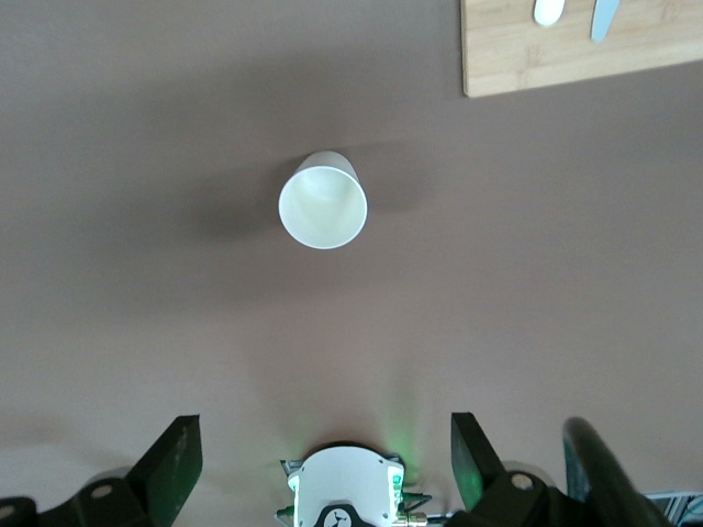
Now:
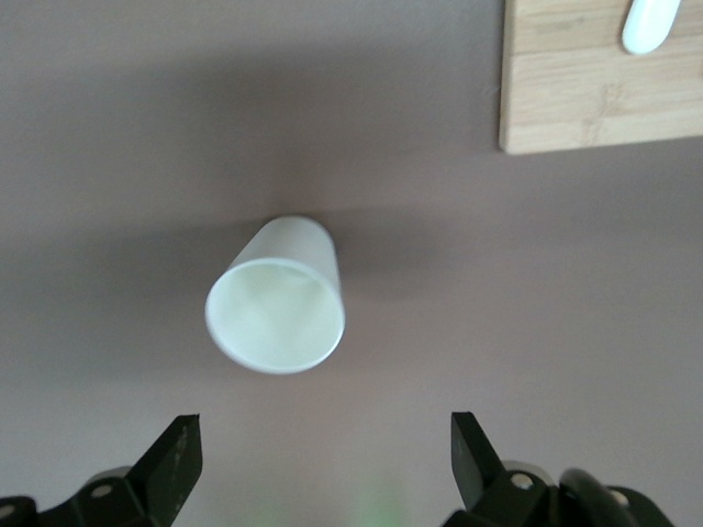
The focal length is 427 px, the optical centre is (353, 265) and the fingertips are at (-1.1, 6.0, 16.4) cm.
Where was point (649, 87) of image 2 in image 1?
[556, 47]
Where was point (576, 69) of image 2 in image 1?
[507, 37]
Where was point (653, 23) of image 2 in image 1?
[551, 5]
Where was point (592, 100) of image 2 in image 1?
[520, 57]
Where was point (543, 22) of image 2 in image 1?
[484, 8]
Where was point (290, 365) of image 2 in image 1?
[328, 245]
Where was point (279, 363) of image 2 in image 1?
[321, 245]
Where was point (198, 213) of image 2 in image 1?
[259, 154]
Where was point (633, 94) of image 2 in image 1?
[546, 52]
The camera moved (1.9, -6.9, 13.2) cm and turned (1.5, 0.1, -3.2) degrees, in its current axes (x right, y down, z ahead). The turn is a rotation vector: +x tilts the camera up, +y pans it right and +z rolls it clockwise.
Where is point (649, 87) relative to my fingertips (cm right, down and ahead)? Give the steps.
In image 1: (556, 47)
Lens distortion: small
Corrected for the turn = (556, 47) rotated by (-1.5, -0.1, 3.2) degrees = (564, 73)
Disparity in x = 564 − 649 = -85 px
Pixels from centre = 564 − 353 = 211 px
Depth = (focal length × move right − pixels from centre × move ahead) / disparity = (427 × 1.9 − 211 × 13.2) / (-85) = (811.3 − 2785.2) / (-85) = -1973.9 / (-85) = 23.2 cm
Right of the camera ≈ 16.3 cm
Down from the camera ≈ -9.9 cm
Offset = (right, down, depth) − fingertips = (16.3, -9.9, 23.2) − (-1.1, 6.0, 16.4) = (17.4, -15.9, 6.8) cm
Is that point where the fingertips would close? no
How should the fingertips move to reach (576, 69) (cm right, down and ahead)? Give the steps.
In image 1: (507, 37)
Lens distortion: small
Corrected for the turn = (507, 37) rotated by (-1.5, -0.1, 3.2) degrees = (516, 60)
Disparity in x = 516 − 576 = -60 px
Pixels from centre = 516 − 353 = 163 px
Depth = (focal length × move right − pixels from centre × move ahead) / disparity = (427 × 1.9 − 163 × 13.2) / (-60) = (811.3 − 2151.6) / (-60) = -1340.3 / (-60) = 22.3 cm
Right of the camera ≈ 11.8 cm
Down from the camera ≈ -10.4 cm
Offset = (right, down, depth) − fingertips = (11.8, -10.4, 22.3) − (-1.1, 6.0, 16.4) = (12.9, -16.4, 5.9) cm
Is that point where the fingertips would close? no
